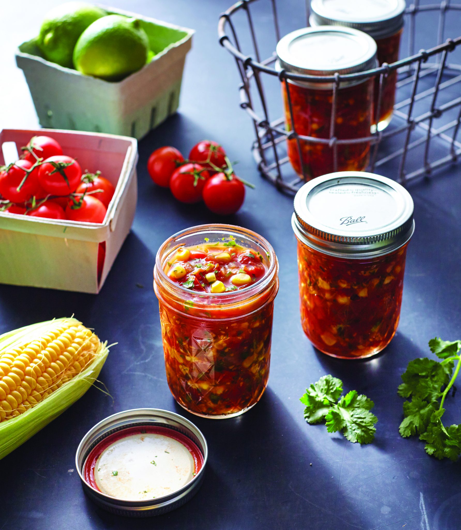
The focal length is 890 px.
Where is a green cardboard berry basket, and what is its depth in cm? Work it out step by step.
Location: (106, 96)
Endpoints: (33, 101), (182, 71)
Size in pixels = √((182 - 33)² + (101 - 71)²) = 152 px
True size ≈ 15.6 cm
Distance from the camera = focal length × true size / size in pixels = 890 × 15.6 / 152 = 91.3 cm
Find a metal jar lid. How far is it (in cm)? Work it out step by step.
Location: (140, 421)
Endpoints: (78, 473), (206, 447)
Size in pixels = √((206 - 78)² + (473 - 447)²) = 131 px
True size ≈ 8.8 cm
Distance from the camera = focal length × true size / size in pixels = 890 × 8.8 / 131 = 59.8 cm
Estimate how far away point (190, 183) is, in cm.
83.8
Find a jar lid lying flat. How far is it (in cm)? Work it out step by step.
Location: (142, 461)
Endpoints: (77, 470), (207, 453)
Size in pixels = √((207 - 77)² + (470 - 453)²) = 131 px
True size ≈ 8.7 cm
Distance from the camera = focal length × true size / size in pixels = 890 × 8.7 / 131 = 59.1 cm
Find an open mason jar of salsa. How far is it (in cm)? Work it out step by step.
Location: (217, 316)
Endpoints: (215, 224), (218, 416)
Size in pixels = √((218 - 215)² + (416 - 224)²) = 192 px
True size ≈ 13.2 cm
Distance from the camera = focal length × true size / size in pixels = 890 × 13.2 / 192 = 61.2 cm
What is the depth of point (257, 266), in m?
0.62
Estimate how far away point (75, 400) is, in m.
0.65
